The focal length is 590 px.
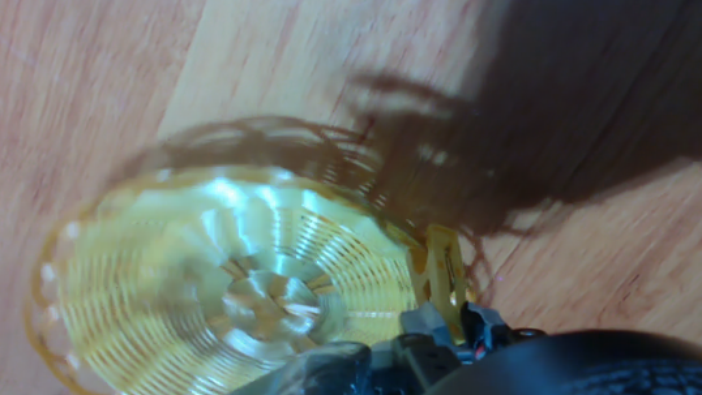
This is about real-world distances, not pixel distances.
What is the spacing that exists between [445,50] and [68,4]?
0.156 meters

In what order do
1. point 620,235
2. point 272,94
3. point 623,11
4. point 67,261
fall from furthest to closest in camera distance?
1. point 67,261
2. point 620,235
3. point 272,94
4. point 623,11

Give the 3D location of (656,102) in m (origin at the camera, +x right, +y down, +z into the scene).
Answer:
(0.126, -0.039, 0.244)

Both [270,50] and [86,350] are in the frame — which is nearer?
[270,50]

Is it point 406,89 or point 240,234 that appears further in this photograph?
point 240,234

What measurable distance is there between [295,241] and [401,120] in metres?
0.080

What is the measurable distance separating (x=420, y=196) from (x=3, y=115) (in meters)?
0.198

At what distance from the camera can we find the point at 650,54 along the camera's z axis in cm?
23.3

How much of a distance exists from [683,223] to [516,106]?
0.101m

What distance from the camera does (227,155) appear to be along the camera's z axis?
275 millimetres

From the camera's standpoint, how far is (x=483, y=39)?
0.773 feet

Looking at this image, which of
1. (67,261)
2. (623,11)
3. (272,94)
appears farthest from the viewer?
(67,261)

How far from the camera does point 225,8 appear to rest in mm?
238

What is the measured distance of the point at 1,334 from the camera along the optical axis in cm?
36.1

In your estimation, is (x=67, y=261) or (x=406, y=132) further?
(x=67, y=261)

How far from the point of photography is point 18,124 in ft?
0.906

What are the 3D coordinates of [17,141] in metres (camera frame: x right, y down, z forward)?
(-0.159, -0.027, 0.282)

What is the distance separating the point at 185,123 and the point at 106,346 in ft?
0.445

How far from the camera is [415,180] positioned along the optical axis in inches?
10.80

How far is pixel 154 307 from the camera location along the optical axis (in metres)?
0.314

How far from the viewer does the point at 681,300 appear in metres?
0.300

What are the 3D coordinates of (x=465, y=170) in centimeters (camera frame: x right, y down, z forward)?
(5.2, -1.2, 26.9)

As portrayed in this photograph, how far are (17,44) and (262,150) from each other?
0.372 ft
